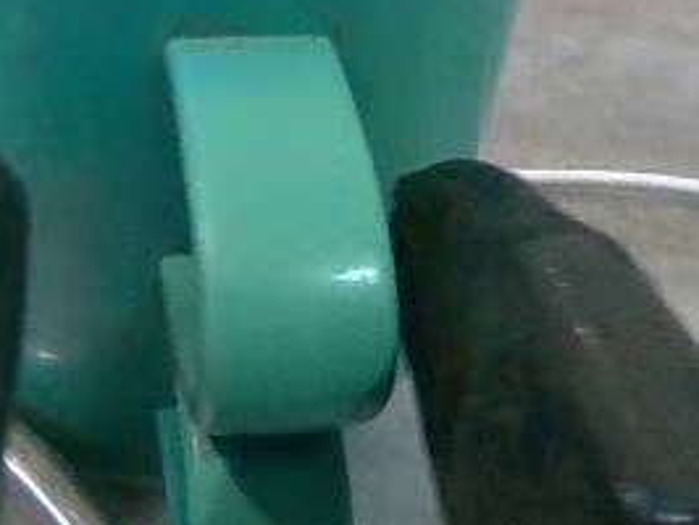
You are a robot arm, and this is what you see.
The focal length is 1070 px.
The spot at column 237, row 253 or the spot at column 584, row 38: which one is farther away from the camera? Reply in plain English.
The spot at column 584, row 38, by depth.

depth from camera for the spot at column 387, row 59
(in centimeters) Reply in plain English.
About 11.2 cm.

how far away is the spot at column 174, row 61 from the camera in this shot
(in centimeters) Reply in plain English.
Looks like 9.8 cm.

So how far away from us is the spot at column 521, row 363 in this picture? (in centimeters) Reply in plain English.
I'd say 7.3 cm.

Quick check: how far is the spot at column 584, row 38 from the spot at column 174, row 61? (in centimeters) Reply in plain English.
roughly 19.1 cm

